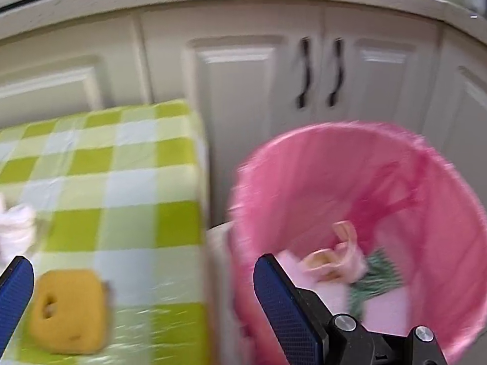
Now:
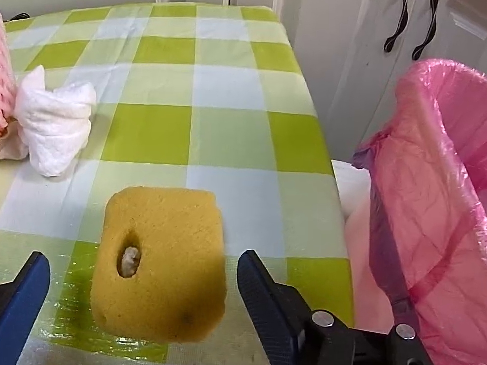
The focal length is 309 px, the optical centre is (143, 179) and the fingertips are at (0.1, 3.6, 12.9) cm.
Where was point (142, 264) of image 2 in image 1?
[54, 311]
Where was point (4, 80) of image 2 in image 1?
out of view
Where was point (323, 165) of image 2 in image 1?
[194, 237]
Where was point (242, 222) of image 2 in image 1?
[126, 285]
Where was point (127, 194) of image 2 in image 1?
[47, 274]
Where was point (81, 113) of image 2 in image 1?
[25, 225]
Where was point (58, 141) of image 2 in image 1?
[13, 243]
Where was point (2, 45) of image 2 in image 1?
out of view
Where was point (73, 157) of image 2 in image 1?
[25, 251]
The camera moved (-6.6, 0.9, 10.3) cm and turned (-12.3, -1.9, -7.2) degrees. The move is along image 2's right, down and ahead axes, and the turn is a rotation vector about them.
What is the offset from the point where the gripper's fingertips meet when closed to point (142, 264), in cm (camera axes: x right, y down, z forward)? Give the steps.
Same point in image 1: (54, 311)
Lens distortion: too large to triangulate
Estimated depth: about 12.0 cm
Right of the camera = (x - centre x) * depth / focal length = (142 - 143) * 12.0 / 309 = 0.0 cm
Down from the camera = (y - centre y) * depth / focal length = (264 - 179) * 12.0 / 309 = 3.3 cm
From the fingertips = (right, down, depth) - fingertips = (0.0, 3.3, 12.0) - (0.1, 3.6, 12.9) = (-0.1, -0.3, -0.9) cm
Would closing now pinch that exact spot? yes
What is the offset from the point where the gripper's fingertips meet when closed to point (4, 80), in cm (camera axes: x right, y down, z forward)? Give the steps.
Same point in image 1: out of view, so can't triangulate
Estimated depth: about 16.6 cm
Right of the camera: about -8.4 cm
Down from the camera: about -6.0 cm
From the fingertips = (right, down, depth) - fingertips = (-8.4, -6.0, 16.6) - (0.1, 3.6, 12.9) = (-8.5, -9.6, 3.7) cm
Would closing now pinch that exact spot? no
